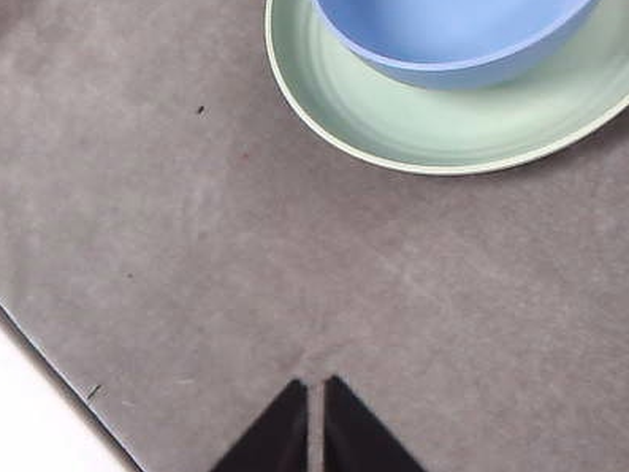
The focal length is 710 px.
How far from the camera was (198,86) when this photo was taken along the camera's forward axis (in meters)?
0.400

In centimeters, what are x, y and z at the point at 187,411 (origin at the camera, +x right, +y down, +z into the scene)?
(-6.0, 8.2, 33.6)

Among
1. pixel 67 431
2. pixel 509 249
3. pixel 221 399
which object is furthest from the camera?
pixel 67 431

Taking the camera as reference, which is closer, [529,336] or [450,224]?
[529,336]

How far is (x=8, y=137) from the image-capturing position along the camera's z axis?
1.424ft

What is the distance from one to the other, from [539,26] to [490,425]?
7.20 inches

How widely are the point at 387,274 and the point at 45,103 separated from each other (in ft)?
0.801

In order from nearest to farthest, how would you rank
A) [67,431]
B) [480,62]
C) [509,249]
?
[480,62], [509,249], [67,431]

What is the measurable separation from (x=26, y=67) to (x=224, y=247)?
0.649ft

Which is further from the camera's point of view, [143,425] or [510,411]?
[143,425]

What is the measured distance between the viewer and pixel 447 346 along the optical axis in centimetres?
30.6

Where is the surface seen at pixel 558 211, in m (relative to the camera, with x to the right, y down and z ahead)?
(0.105, -0.011, 0.309)

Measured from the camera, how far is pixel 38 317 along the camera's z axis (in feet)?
1.255

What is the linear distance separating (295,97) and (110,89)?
0.132 metres

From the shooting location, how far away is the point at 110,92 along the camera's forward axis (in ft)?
1.376

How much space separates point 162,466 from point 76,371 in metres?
0.070

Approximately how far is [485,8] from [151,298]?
0.220m

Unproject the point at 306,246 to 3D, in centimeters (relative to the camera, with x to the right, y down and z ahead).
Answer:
(-0.4, 0.5, 34.5)

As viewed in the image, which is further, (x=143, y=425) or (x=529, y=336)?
(x=143, y=425)

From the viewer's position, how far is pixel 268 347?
33.4cm

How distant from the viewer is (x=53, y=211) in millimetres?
403

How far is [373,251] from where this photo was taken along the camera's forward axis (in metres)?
0.333

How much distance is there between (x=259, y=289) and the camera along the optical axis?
346mm
